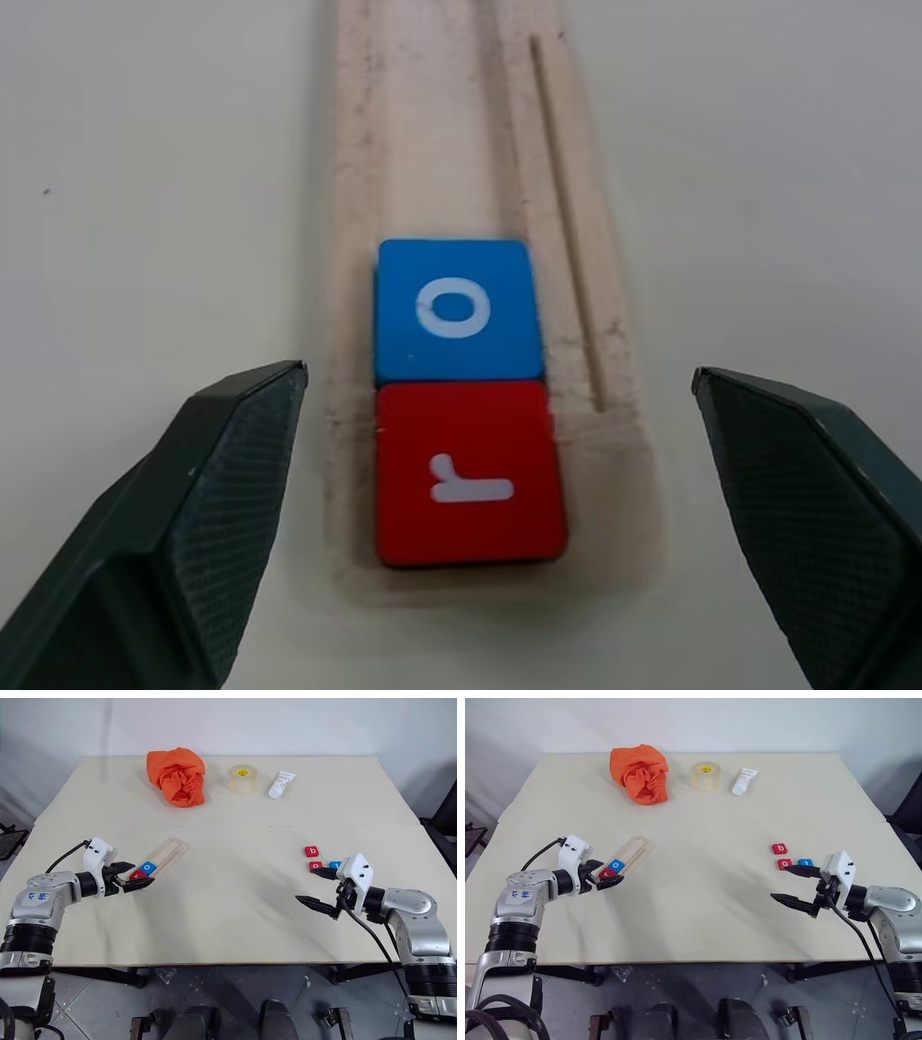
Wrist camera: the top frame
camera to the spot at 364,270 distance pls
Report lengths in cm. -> about 12.1 cm
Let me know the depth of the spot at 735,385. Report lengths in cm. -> about 8.9 cm
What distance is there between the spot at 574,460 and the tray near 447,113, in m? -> about 0.093 m
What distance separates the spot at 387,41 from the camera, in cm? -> about 15.5 cm
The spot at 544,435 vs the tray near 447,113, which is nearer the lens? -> the spot at 544,435
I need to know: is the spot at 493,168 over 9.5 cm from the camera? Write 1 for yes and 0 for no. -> 1
